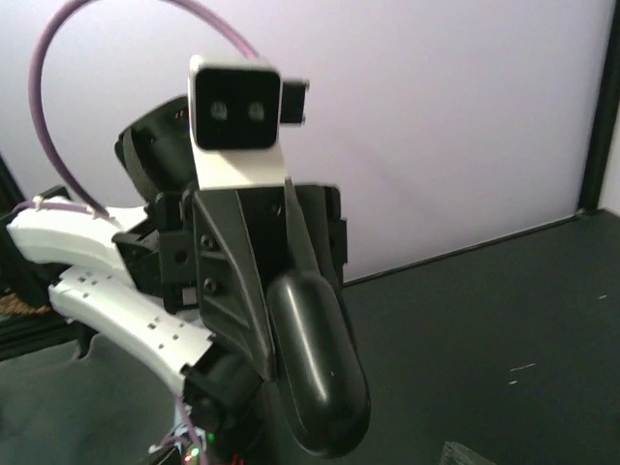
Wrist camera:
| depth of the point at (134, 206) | 66.8 centimetres. |
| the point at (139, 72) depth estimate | 57.9 centimetres. |
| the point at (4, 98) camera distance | 55.4 centimetres. |
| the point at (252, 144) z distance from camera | 20.7 centimetres. |
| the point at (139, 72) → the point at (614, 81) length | 79.5 centimetres. |
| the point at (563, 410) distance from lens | 49.4 centimetres. |
